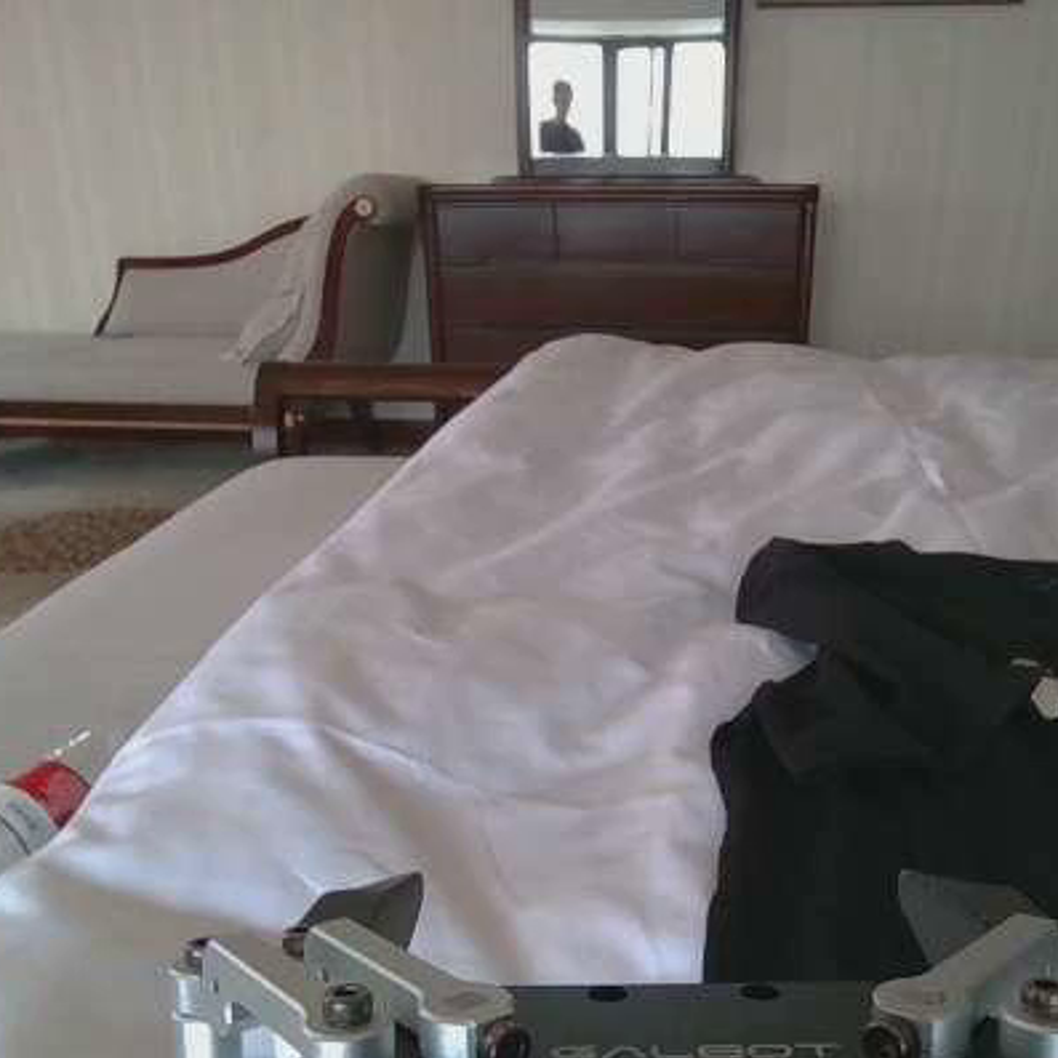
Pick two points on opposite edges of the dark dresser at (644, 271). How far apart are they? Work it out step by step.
True size: about 112.7 cm
Edges: (427, 271), (808, 271)
Size in the image = 808 - 427 = 381 px
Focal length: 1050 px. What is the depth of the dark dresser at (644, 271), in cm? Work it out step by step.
Depth = focal length * true size / size in the image = 1050 * 112.7 / 381 = 310.6 cm
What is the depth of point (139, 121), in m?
3.454
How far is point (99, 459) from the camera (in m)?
3.518
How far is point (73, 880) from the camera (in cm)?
36.1
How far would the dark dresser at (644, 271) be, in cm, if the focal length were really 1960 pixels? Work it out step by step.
Depth = focal length * true size / size in the image = 1960 * 112.7 / 381 = 579.8 cm
